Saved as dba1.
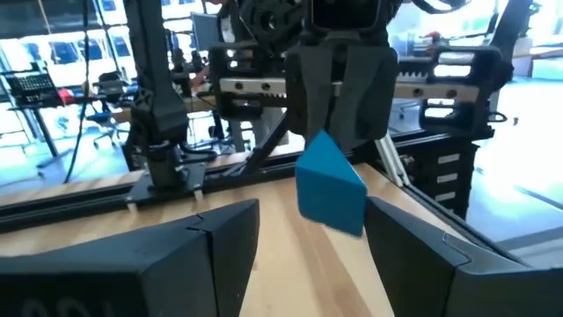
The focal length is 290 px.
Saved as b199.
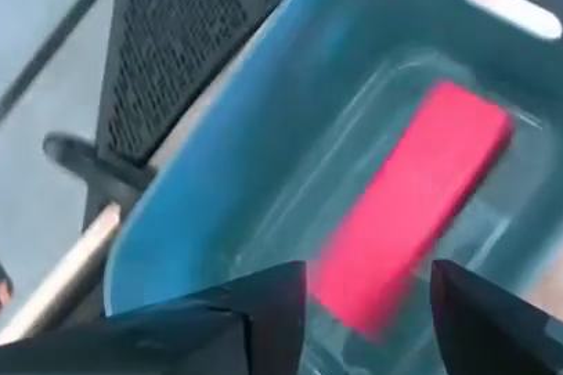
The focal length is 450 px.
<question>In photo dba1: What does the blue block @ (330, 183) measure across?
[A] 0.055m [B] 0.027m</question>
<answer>[B] 0.027m</answer>
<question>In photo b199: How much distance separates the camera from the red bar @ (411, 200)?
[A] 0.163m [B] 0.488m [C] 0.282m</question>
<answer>[A] 0.163m</answer>
